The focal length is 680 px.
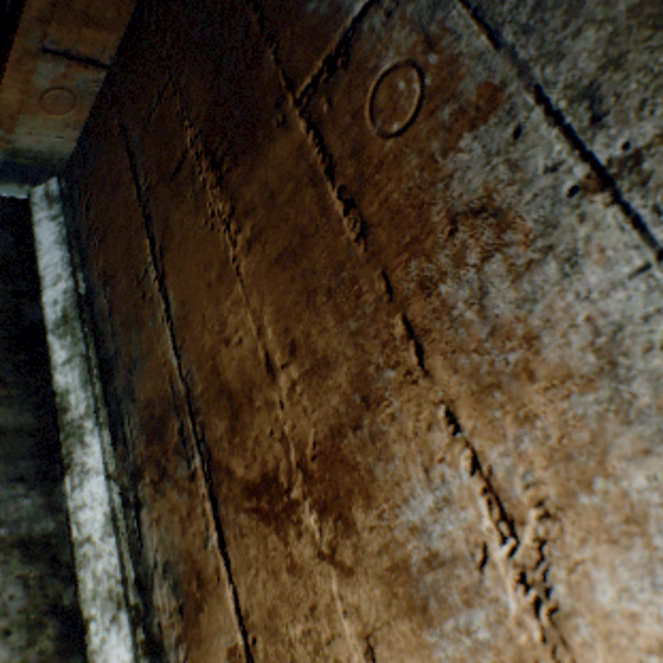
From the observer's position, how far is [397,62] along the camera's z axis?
1056 mm

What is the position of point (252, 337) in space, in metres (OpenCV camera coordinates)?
(-0.16, 0.01, 1.33)

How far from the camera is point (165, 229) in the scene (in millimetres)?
1655

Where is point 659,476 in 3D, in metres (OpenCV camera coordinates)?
(0.32, 0.14, 0.76)

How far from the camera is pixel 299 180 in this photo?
124 centimetres

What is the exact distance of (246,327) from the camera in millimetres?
1354

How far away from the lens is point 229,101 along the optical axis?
1.44m

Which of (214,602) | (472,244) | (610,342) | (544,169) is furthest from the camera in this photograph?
(214,602)

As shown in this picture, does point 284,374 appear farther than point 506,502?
Yes

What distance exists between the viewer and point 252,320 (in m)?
1.34

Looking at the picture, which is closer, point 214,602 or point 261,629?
point 261,629

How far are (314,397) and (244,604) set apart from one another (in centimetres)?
45

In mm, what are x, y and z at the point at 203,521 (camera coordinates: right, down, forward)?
(-279, 396, 1451)

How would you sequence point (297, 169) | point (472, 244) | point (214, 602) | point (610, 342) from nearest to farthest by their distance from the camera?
point (610, 342) < point (472, 244) < point (297, 169) < point (214, 602)

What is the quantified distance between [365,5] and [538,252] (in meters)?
0.54

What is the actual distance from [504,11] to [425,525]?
696 millimetres

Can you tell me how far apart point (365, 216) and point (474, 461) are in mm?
407

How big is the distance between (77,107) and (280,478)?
4.94ft

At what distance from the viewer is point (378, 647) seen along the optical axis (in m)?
1.05

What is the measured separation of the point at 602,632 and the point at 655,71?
0.60 meters

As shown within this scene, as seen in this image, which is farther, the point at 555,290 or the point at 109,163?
the point at 109,163

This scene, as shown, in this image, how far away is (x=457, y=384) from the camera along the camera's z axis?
96 cm

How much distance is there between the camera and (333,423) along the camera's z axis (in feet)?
3.76
